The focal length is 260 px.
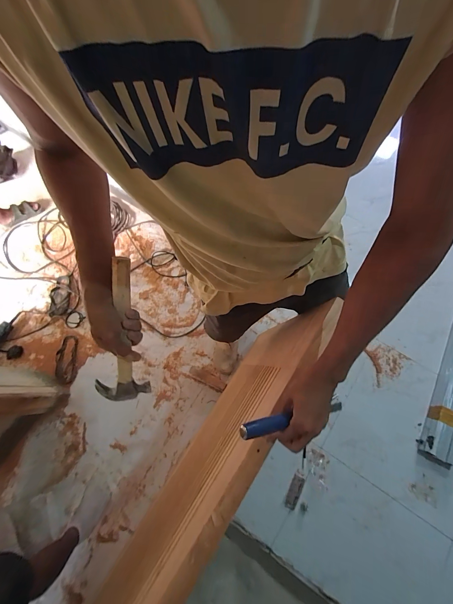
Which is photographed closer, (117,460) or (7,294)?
(117,460)

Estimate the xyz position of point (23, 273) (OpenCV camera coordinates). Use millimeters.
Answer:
(-1173, -163, 1497)

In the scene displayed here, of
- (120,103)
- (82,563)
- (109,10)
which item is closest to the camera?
(109,10)

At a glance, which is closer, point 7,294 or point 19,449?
point 19,449

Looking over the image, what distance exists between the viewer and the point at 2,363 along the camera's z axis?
128.6 cm

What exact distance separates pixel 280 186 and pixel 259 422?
341 mm

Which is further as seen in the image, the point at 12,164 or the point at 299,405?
the point at 12,164

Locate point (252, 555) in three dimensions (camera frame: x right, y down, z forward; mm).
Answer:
(101, 989, 1013)

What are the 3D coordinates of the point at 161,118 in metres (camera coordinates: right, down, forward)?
(-0.052, -0.147, 0.207)

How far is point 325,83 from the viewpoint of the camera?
184 mm

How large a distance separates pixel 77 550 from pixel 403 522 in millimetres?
1310

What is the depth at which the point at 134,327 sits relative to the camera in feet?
1.520

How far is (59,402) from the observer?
1274mm

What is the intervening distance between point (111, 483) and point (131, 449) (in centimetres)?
14.2

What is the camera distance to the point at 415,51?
0.165 meters

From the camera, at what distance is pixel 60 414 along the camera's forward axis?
124.1 cm

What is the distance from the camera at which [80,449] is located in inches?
46.10

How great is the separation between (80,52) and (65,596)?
5.396ft

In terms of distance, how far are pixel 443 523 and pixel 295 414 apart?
118.4 cm

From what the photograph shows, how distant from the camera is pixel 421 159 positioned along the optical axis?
0.801ft

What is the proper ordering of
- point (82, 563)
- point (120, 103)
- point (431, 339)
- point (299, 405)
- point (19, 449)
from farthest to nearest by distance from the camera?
point (431, 339) > point (19, 449) > point (82, 563) > point (299, 405) > point (120, 103)

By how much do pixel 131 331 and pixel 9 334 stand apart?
1.271 meters

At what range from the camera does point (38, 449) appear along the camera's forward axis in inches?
46.22
